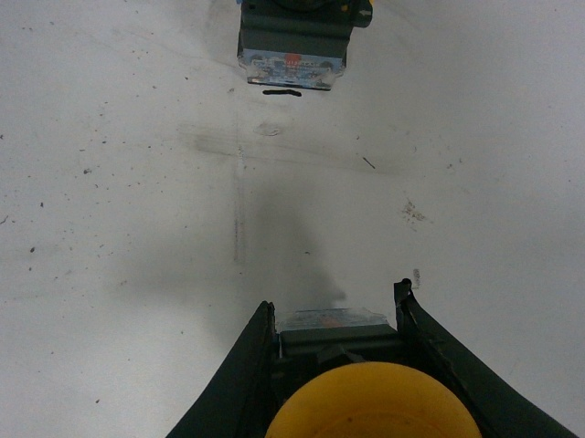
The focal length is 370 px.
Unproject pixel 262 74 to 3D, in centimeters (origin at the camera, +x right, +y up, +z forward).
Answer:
(-1.1, 5.4, 13.0)

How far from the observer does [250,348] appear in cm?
7.9

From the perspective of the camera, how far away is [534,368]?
0.458ft

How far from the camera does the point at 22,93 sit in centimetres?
13.4

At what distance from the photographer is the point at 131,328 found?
5.12 inches

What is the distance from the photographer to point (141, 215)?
0.13 metres

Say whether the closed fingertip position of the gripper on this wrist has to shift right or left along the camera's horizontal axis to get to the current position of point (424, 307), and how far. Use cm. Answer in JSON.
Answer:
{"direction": "right", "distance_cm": 4.2}

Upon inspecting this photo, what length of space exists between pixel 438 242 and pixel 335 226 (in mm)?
40

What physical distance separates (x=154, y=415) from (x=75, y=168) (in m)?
0.09

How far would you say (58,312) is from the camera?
0.13m

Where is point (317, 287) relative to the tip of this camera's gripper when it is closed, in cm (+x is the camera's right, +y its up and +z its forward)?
(0.1, -0.2, 3.5)

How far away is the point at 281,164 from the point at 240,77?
38 millimetres

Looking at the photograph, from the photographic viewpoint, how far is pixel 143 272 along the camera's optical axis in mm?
132

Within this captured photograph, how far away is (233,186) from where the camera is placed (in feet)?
0.45

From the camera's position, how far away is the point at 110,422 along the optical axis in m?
0.13

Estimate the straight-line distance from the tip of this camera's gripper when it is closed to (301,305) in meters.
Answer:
0.04

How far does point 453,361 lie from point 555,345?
0.330 feet

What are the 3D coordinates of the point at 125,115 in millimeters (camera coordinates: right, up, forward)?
(-63, 41, 136)

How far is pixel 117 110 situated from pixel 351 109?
0.292ft

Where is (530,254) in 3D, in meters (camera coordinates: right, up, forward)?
(0.094, -0.012, 0.143)

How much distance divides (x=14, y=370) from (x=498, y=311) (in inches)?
7.04

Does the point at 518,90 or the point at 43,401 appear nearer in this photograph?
the point at 43,401

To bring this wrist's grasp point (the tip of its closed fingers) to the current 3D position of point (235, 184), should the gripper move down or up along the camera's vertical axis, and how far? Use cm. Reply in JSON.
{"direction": "up", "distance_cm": 3.7}
